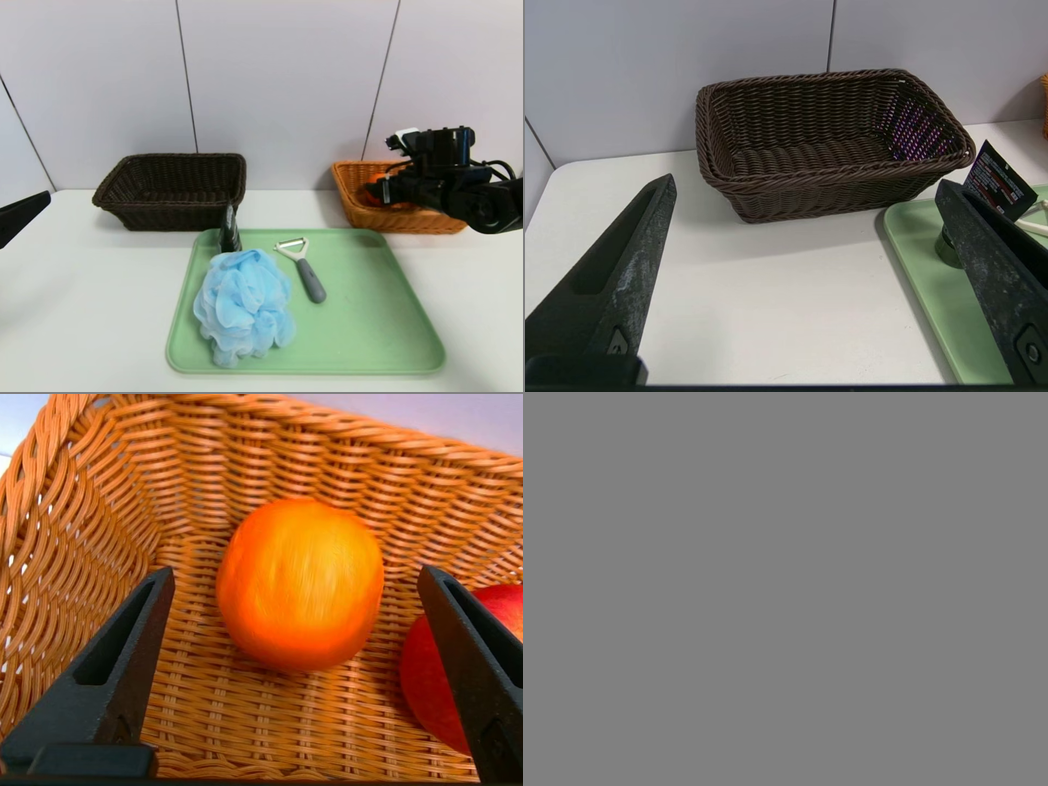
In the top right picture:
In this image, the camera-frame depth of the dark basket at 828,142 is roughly 0.524 metres.
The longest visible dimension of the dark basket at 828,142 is 0.296 metres.
